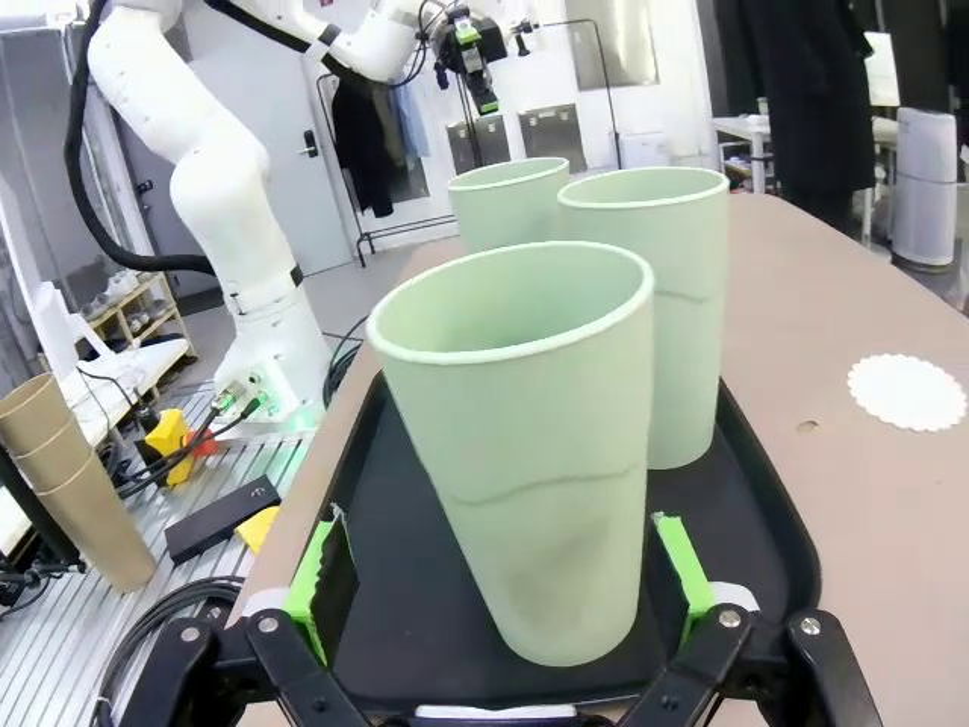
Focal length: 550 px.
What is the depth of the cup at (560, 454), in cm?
17.0
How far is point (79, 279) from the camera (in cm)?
259.9
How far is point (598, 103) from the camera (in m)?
3.438
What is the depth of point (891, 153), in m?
2.265
